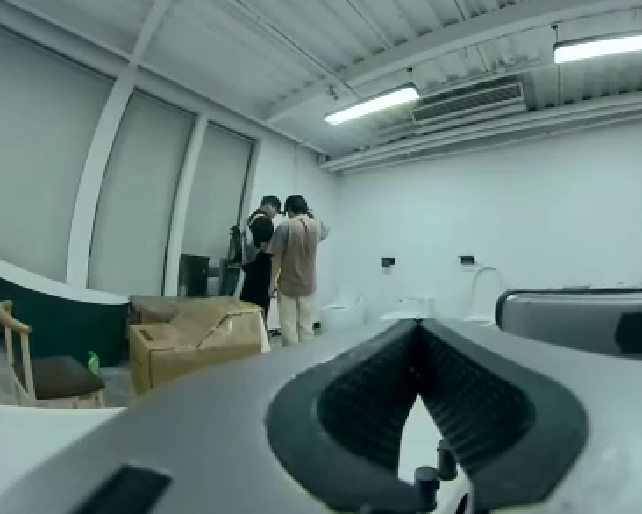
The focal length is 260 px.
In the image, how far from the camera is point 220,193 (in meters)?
3.331

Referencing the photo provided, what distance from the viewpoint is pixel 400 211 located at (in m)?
3.522

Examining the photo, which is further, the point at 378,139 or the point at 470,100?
the point at 378,139

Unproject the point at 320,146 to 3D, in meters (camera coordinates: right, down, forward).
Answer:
(-0.076, -1.656, 3.880)

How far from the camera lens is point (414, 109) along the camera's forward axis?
2421 mm

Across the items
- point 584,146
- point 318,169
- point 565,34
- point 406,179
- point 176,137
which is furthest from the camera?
point 318,169

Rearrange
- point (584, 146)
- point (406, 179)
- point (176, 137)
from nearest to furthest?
1. point (584, 146)
2. point (176, 137)
3. point (406, 179)

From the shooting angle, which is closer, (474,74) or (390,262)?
(474,74)

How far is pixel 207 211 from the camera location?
3.258 m

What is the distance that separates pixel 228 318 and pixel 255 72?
2.417 meters

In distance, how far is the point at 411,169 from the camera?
3393mm

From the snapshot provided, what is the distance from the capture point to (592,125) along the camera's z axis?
62.48 inches

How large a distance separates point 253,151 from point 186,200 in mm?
1128

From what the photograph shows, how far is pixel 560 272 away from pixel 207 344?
3168mm

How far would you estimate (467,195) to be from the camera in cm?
282.5

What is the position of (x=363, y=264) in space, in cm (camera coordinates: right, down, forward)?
(62.0, 11.4, 396.9)

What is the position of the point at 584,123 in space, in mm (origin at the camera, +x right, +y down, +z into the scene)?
(2773, -1311, 1642)

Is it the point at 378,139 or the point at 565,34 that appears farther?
the point at 378,139

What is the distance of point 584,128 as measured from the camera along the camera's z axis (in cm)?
171.5

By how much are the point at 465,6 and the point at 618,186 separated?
2.462 meters

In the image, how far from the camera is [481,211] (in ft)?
8.873

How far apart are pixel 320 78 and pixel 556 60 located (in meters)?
2.314

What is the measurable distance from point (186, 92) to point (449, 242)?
144.63 inches
